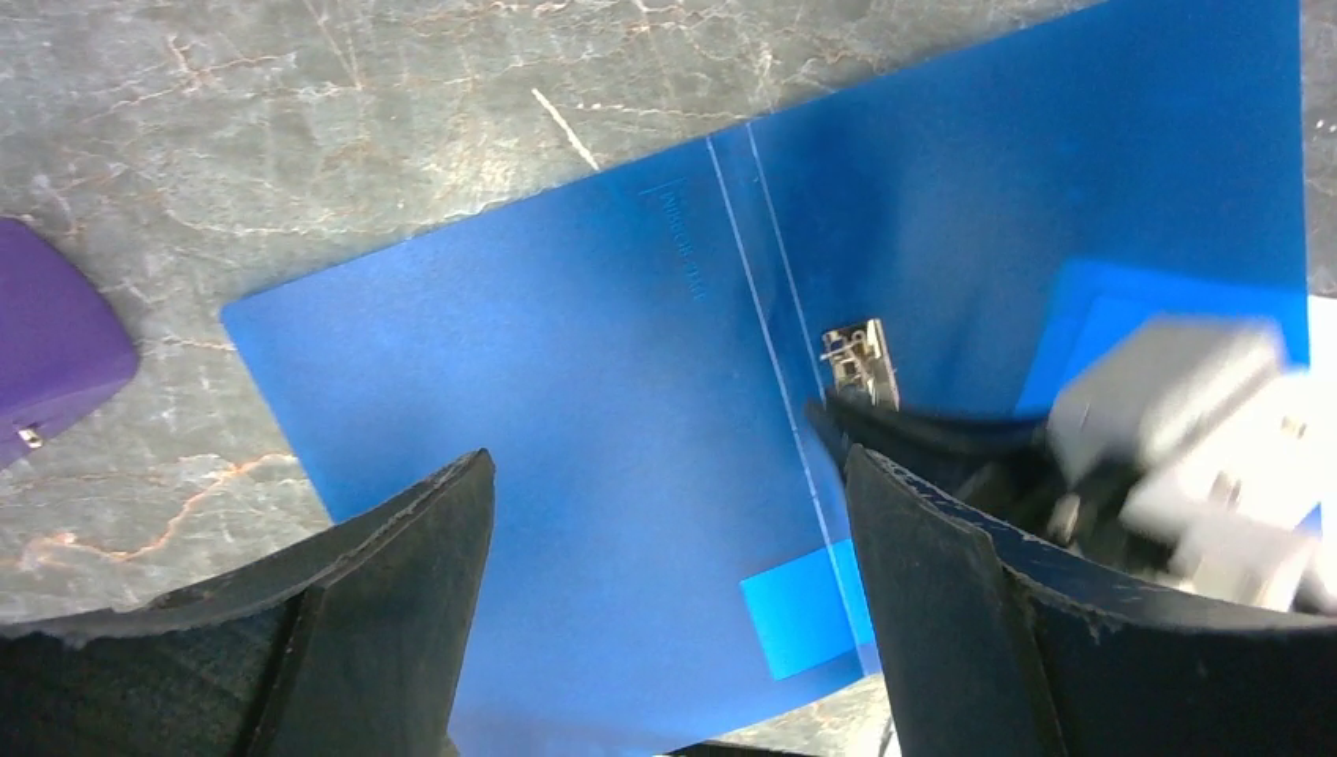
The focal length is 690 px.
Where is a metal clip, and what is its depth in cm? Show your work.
Pixel: (856, 354)
Edges: (834, 375), (889, 361)
Apparent size = √((889 - 834)² + (375 - 361)²) = 57 px
Physical size ≈ 2.8 cm
Depth = focal length × physical size / apparent size = 690 × 2.8 / 57 = 33.9 cm
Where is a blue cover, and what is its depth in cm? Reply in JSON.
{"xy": [577, 335], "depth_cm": 32.9}
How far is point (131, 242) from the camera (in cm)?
30.5
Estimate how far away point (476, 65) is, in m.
0.290
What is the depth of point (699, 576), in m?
0.374
